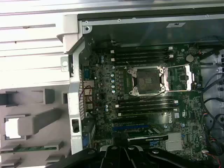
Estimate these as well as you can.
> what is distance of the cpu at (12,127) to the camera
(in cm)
~34.4 cm
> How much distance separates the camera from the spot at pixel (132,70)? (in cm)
~35.9 cm
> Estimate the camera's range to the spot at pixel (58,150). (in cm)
~33.8 cm
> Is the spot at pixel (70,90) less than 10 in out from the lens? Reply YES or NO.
YES
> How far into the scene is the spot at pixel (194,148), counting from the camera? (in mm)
~357 mm
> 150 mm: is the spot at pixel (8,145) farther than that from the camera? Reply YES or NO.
YES
